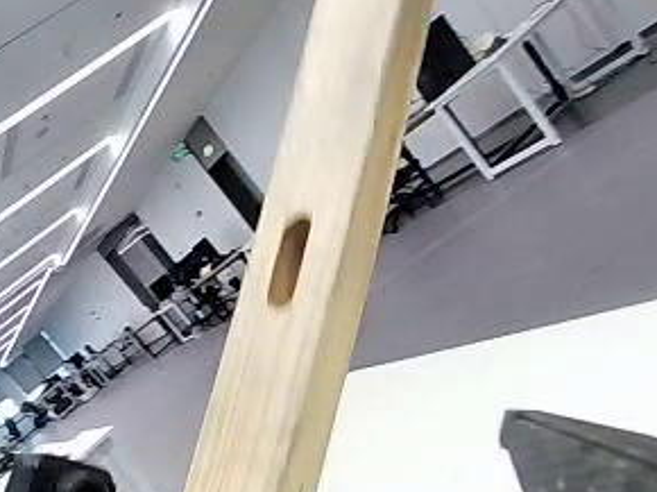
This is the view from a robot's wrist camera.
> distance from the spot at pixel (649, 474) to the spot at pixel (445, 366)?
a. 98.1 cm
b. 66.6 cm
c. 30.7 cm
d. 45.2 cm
b
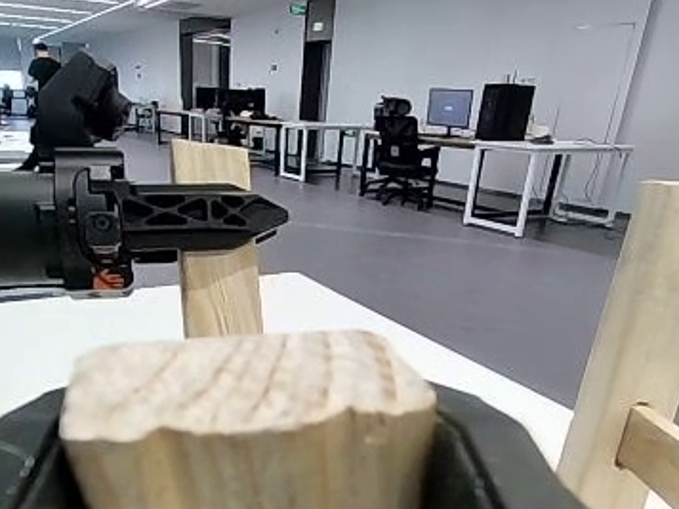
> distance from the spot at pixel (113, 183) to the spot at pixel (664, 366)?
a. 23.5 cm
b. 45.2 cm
a
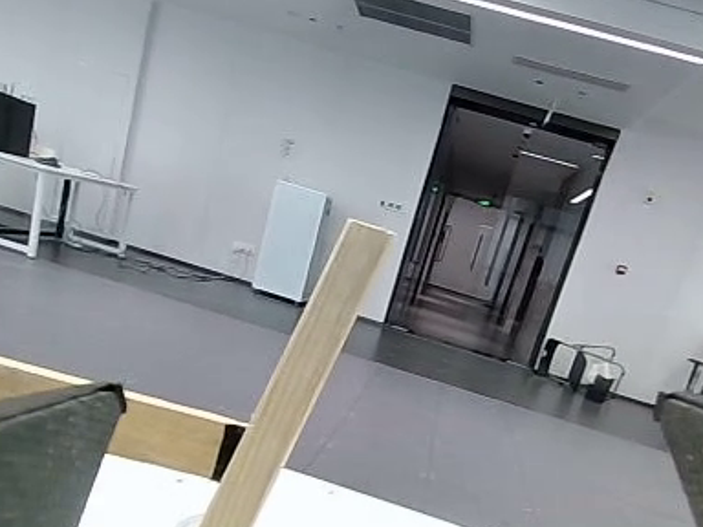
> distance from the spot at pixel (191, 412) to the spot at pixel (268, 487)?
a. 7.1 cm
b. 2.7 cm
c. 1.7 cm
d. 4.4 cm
d
